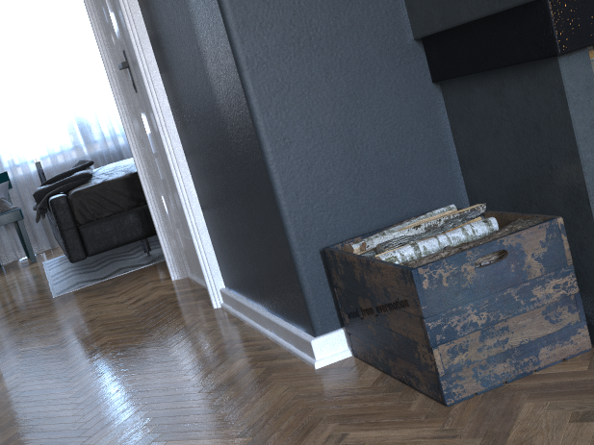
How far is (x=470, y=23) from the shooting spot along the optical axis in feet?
7.32

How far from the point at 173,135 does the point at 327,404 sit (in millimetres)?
1587

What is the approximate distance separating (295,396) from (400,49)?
1015mm

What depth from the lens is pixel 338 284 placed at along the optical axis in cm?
235

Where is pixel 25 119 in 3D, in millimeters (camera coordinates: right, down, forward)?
(-2498, -952, 7731)

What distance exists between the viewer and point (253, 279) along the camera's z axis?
295 centimetres

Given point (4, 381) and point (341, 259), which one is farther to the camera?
point (4, 381)

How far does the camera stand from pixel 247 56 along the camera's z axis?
2.33 m

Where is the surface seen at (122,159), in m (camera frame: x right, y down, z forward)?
(-1.60, -0.58, 7.75)

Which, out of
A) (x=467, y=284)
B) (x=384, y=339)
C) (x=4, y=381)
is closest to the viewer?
(x=467, y=284)

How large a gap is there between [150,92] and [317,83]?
3.83ft

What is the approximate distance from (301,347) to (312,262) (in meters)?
0.28

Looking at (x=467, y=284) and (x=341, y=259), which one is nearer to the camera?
(x=467, y=284)

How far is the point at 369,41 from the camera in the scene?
2435 mm

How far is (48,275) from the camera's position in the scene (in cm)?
595

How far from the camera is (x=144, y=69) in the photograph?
11.0ft

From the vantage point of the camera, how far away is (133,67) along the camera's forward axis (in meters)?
4.05

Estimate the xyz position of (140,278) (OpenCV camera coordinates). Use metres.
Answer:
(-0.88, 0.31, 4.76)

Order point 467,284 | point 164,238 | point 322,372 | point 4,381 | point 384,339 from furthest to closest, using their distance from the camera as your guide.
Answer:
1. point 164,238
2. point 4,381
3. point 322,372
4. point 384,339
5. point 467,284

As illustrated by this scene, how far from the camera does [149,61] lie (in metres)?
3.33

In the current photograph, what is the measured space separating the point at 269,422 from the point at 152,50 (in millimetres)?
1763

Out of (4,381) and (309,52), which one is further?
(4,381)

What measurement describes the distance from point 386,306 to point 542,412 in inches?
17.7
